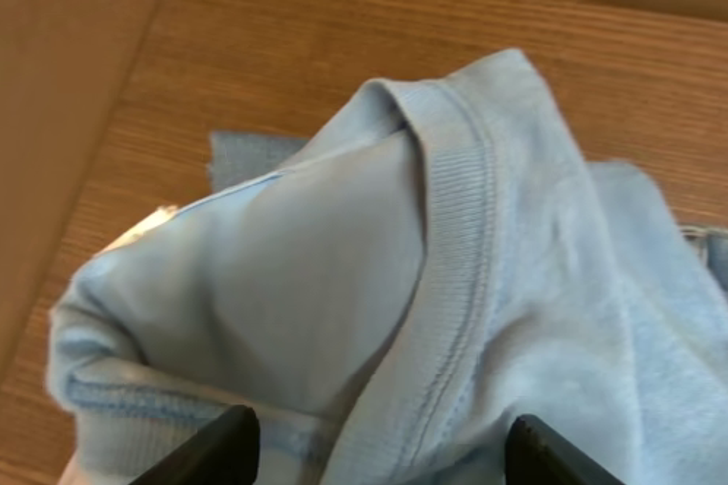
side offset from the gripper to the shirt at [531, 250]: Right: 1.4 inches.
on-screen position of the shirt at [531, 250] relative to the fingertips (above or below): Above.
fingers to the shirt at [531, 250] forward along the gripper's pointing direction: 1.2 inches.
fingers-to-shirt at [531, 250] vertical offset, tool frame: Up: 1.0 inches.
